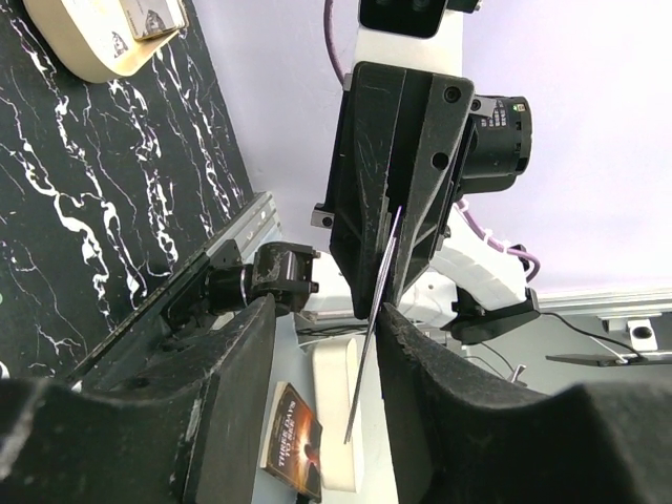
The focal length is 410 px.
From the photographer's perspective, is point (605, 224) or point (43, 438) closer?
point (43, 438)

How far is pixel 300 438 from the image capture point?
0.765m

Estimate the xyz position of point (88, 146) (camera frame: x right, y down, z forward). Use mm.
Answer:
(-228, -103, 387)

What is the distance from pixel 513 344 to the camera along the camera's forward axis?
0.904 m

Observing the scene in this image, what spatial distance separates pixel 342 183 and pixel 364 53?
2.72 inches

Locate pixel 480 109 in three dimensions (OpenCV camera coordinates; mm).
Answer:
(79, -76, 213)

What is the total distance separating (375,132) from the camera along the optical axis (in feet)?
0.638

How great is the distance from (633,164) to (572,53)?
202 millimetres

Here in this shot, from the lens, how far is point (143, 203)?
1.483 feet

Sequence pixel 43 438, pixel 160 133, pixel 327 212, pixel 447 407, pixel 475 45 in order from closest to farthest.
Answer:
pixel 43 438, pixel 447 407, pixel 327 212, pixel 160 133, pixel 475 45

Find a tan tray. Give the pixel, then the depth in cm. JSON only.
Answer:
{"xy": [75, 58], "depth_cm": 35.6}

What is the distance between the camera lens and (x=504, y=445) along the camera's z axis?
0.143 ft

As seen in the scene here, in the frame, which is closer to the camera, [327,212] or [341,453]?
[327,212]

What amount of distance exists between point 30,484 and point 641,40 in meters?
0.759

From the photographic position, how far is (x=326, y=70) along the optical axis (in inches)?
26.14

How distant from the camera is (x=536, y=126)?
0.633 meters

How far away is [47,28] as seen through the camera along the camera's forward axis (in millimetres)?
339

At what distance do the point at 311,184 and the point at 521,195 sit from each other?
1.200 ft
